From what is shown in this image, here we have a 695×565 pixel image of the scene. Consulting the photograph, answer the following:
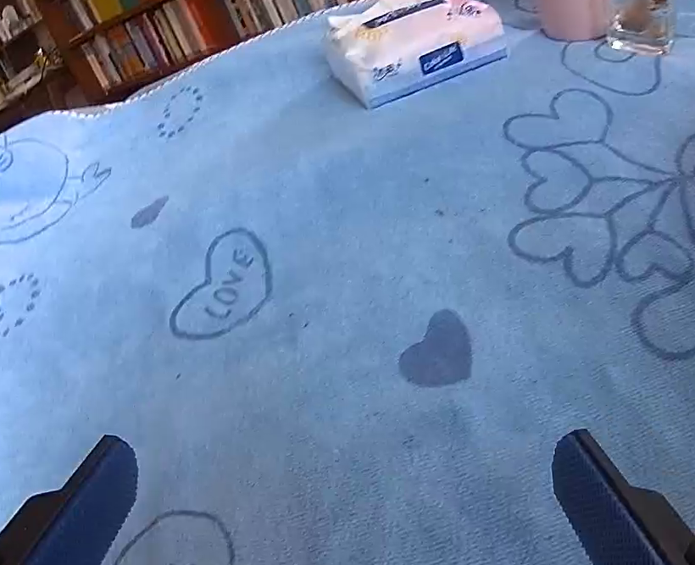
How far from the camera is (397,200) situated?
0.925 feet

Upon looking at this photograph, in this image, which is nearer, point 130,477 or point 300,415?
point 130,477

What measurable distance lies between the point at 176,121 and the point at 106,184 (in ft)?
0.30

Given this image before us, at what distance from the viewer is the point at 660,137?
0.25 m

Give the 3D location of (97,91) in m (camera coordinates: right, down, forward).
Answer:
(-1.038, -0.798, 1.887)

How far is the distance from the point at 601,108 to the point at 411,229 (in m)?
0.15

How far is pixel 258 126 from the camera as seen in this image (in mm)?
405

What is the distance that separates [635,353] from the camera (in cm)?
17.3

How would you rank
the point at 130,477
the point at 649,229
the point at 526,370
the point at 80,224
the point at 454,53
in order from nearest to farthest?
the point at 130,477
the point at 526,370
the point at 649,229
the point at 454,53
the point at 80,224

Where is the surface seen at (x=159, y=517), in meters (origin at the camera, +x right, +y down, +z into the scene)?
(-0.075, 0.094, 0.184)

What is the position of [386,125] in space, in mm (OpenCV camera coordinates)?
(26, -106, 342)

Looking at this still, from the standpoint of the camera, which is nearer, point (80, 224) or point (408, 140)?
point (408, 140)

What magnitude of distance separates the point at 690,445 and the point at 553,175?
160mm

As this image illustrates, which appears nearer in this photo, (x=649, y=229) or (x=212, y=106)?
(x=649, y=229)

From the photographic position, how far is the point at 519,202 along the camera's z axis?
0.823 feet

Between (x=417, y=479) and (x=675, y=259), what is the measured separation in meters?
0.14

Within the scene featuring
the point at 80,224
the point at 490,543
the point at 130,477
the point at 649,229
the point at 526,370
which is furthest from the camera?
the point at 80,224

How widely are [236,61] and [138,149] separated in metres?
0.13

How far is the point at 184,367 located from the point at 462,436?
0.14m

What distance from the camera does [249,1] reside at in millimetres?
1418

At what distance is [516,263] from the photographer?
22.4 cm

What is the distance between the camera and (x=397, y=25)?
35.6 cm

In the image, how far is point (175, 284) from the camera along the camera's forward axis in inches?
11.42
